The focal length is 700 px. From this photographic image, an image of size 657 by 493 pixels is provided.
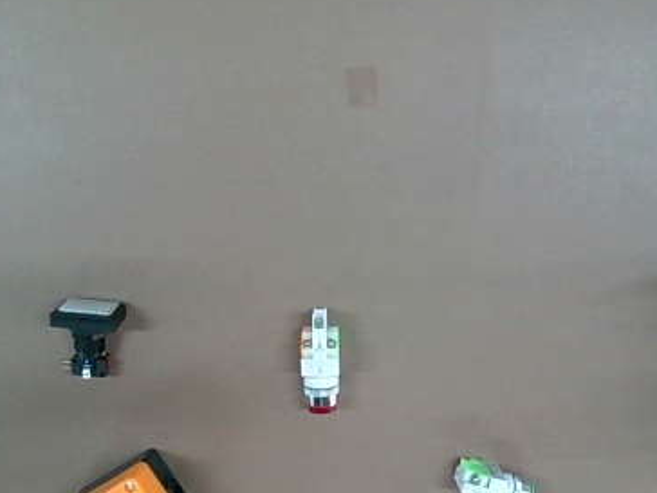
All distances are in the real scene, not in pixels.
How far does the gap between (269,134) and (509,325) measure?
0.823ft

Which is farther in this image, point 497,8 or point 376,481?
point 376,481

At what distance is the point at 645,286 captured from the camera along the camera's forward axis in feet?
1.874

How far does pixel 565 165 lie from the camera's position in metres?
0.562

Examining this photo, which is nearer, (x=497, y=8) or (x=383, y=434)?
(x=497, y=8)

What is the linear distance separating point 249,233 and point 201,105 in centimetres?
10.7

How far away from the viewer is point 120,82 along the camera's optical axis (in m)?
0.559

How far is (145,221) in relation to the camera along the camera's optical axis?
57.0cm

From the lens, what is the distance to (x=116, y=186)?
567 mm

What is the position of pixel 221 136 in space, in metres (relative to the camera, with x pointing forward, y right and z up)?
(0.562, -0.084, 0.086)

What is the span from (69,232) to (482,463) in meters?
0.390

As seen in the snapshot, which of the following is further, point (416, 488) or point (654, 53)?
point (416, 488)

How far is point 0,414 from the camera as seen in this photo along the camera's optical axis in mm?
587

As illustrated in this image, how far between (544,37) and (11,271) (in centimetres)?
46.5

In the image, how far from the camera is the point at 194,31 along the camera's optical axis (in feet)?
1.819

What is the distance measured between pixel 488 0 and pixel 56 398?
1.557 ft

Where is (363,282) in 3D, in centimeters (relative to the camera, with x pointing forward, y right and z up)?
(57.3, 2.9, -3.0)

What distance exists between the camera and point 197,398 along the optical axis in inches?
23.01

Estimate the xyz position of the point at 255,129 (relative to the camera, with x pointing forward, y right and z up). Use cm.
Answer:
(56.1, -5.7, 9.2)

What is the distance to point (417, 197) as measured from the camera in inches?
22.27

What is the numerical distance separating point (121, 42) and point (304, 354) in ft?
0.919
